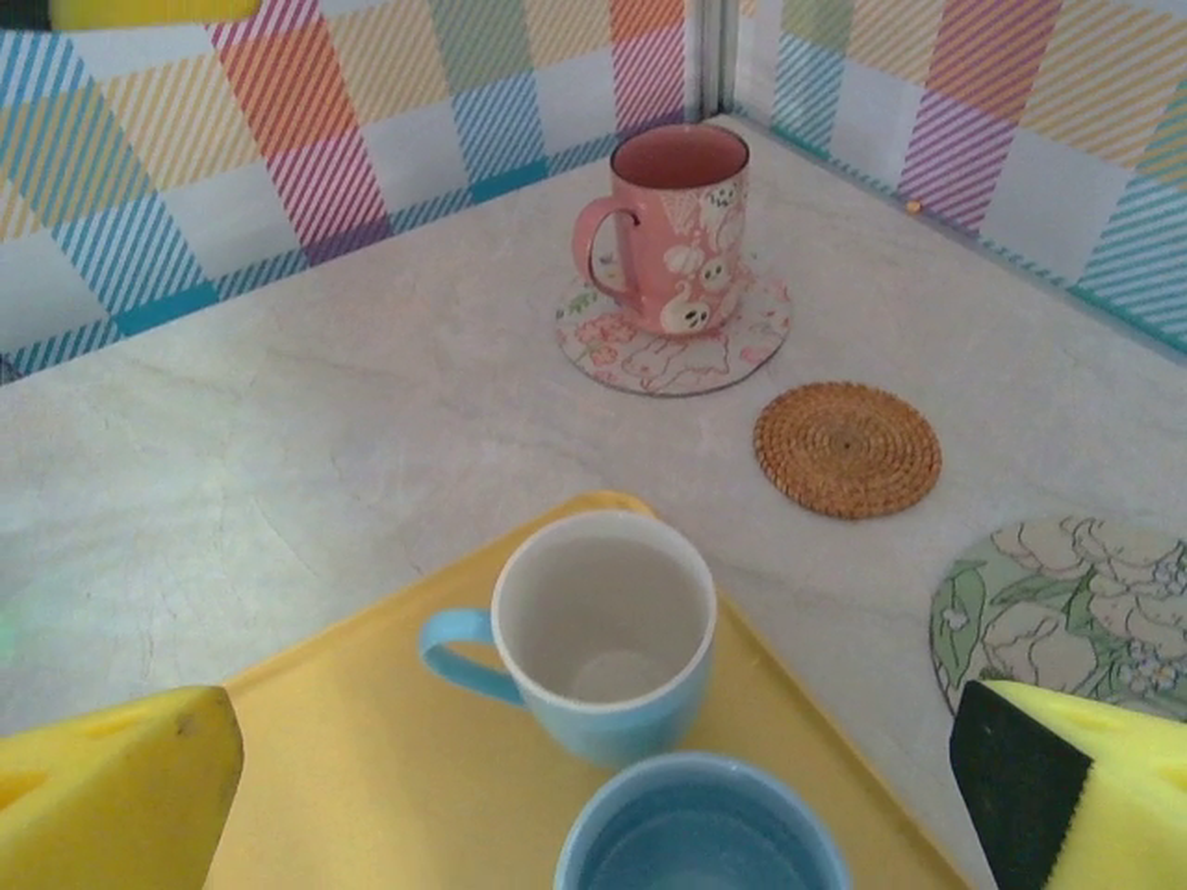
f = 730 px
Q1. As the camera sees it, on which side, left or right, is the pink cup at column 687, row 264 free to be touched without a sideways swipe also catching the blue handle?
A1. right

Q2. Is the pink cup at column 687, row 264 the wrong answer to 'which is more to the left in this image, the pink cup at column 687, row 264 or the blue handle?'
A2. yes

